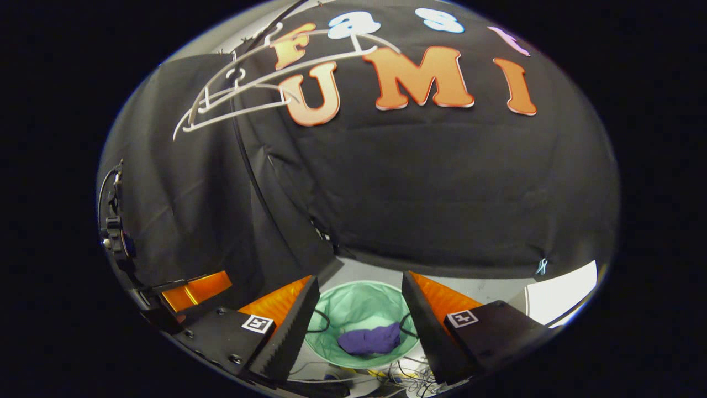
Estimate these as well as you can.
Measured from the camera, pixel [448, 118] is 19.9 in away.
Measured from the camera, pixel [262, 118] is 29.8 in away.
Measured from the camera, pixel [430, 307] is 3.3 in away.
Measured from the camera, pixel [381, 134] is 25.6 in away.
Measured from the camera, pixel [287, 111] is 29.3 in away.
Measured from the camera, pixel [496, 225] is 25.3 in away.
